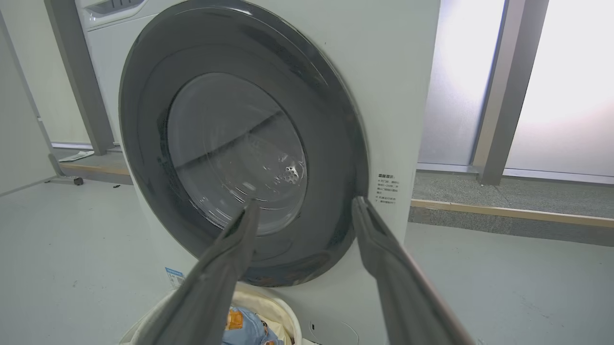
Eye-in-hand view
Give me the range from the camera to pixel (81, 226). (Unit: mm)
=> Approximately 1117 millimeters.
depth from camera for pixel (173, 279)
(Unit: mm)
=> It's about 660 millimeters away.
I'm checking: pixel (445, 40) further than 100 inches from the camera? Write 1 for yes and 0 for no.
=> 0
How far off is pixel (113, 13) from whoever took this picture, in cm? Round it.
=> 41 centimeters or so.
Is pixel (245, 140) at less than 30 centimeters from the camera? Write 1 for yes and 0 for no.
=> 0
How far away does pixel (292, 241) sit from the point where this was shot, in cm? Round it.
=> I'd estimate 42 centimeters.
